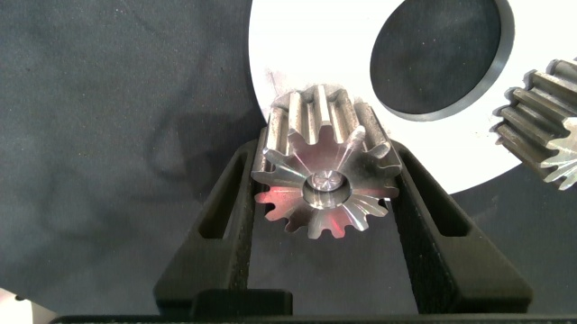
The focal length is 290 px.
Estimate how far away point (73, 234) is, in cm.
16.7
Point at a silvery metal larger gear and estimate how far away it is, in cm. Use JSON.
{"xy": [327, 161], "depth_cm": 9.4}
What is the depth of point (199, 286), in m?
0.065
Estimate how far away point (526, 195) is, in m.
0.152
